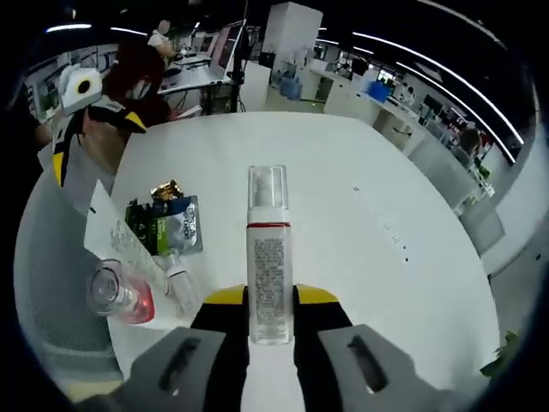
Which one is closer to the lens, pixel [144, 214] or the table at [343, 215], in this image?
pixel [144, 214]

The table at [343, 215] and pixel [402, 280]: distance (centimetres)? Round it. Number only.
20

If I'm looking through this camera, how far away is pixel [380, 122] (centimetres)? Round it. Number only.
229

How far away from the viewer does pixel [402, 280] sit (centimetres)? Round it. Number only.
28

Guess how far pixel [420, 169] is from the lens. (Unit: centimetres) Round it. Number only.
75

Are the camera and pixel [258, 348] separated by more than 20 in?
No.

